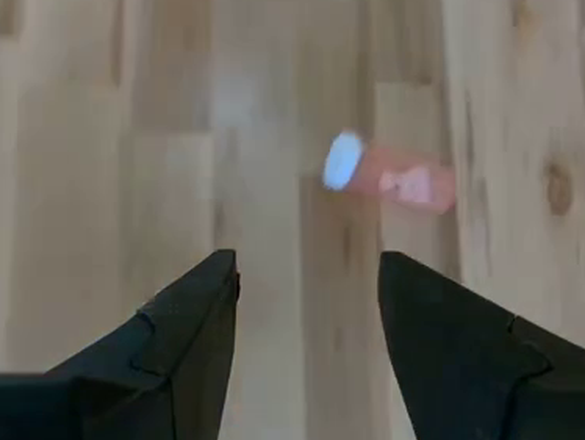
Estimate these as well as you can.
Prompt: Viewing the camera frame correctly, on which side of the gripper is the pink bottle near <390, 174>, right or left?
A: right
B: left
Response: A

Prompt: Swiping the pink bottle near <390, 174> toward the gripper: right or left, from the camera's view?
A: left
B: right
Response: A

